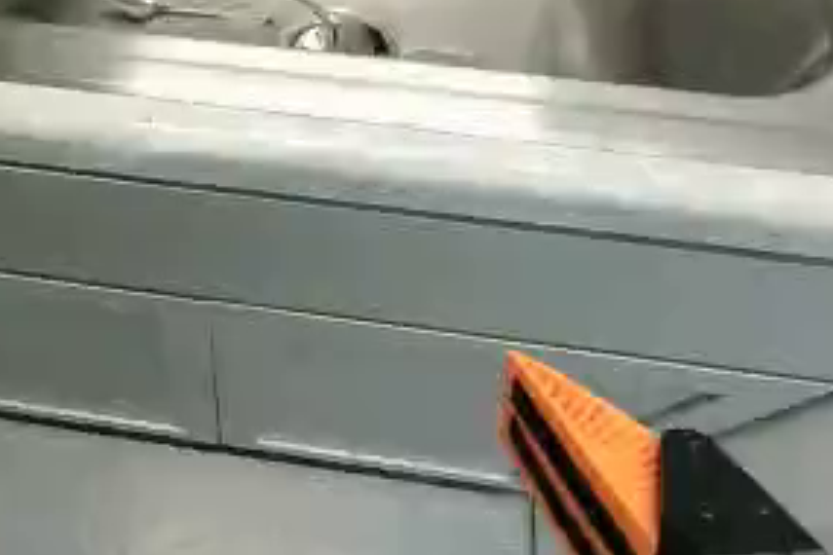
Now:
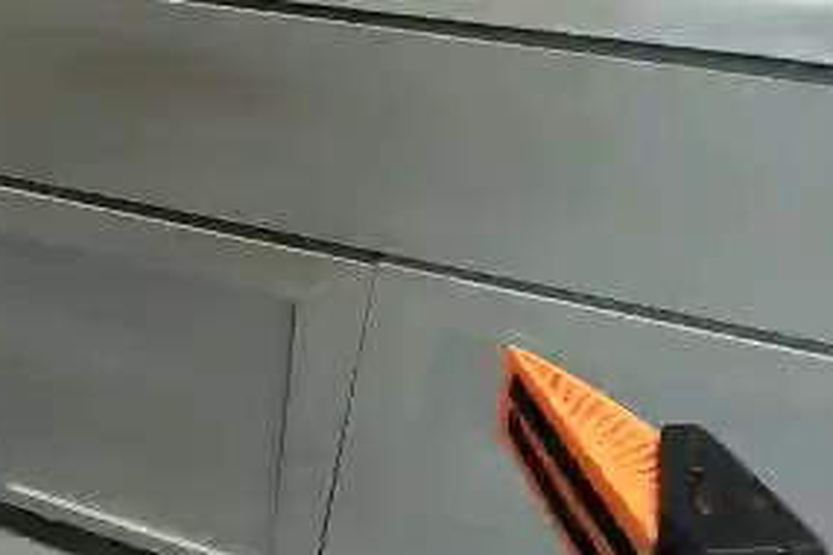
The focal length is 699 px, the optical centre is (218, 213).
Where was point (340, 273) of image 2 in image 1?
[173, 302]
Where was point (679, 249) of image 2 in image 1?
[443, 307]
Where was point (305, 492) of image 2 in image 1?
[192, 409]
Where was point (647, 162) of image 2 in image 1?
[409, 260]
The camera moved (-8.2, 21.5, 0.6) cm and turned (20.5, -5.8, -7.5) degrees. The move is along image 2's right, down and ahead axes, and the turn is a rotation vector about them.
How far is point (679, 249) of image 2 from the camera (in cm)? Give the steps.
In image 1: (443, 307)
Lens distortion: small
Without the rotation = (443, 307) rotated by (-20.5, 5.8, 7.5) degrees = (526, 638)
Shift in y = 638 - 249 = 389 px
Pixels from centre = 638 - 213 = 425 px
Depth = (focal length · move down - pixels from centre · move ahead) / shift = (699 · 21.5 - 425 · 0.6) / 389 = (15028.5 - 255) / 389 = 14773.5 / 389 = 38.0 cm
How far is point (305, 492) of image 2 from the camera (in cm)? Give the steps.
In image 1: (192, 409)
Lens distortion: small
Without the rotation = (192, 409) rotated by (-20.5, 5.8, 7.5) degrees = (216, 722)
Shift in y = 722 - 492 = 230 px
Pixels from centre = 722 - 213 = 509 px
Depth = (focal length · move down - pixels from centre · move ahead) / shift = (699 · 21.5 - 509 · 0.6) / 230 = (15028.5 - 305.4) / 230 = 14723.1 / 230 = 64.0 cm
